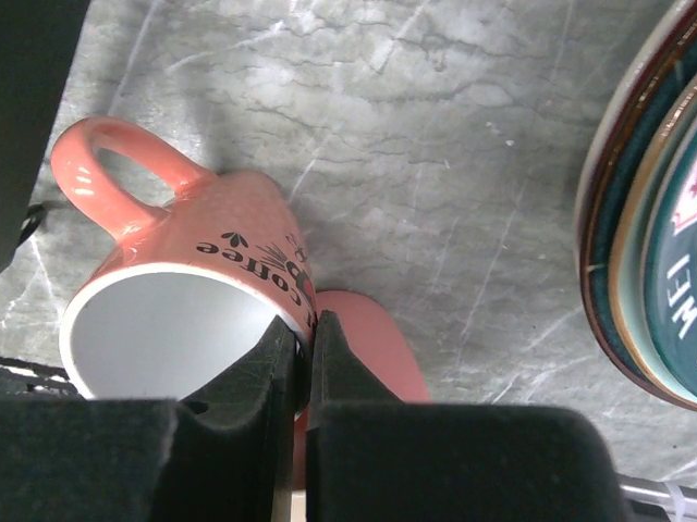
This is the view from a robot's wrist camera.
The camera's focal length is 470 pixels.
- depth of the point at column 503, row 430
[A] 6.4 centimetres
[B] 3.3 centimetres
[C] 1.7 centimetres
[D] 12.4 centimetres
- B
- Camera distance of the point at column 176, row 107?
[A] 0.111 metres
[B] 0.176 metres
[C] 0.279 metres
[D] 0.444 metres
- B
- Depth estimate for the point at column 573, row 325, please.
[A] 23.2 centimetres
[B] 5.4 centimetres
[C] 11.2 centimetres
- A
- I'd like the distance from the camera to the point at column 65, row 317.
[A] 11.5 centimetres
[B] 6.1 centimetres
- A
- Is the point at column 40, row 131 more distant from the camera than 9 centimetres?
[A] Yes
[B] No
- A
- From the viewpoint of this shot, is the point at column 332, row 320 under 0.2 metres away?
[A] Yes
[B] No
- A
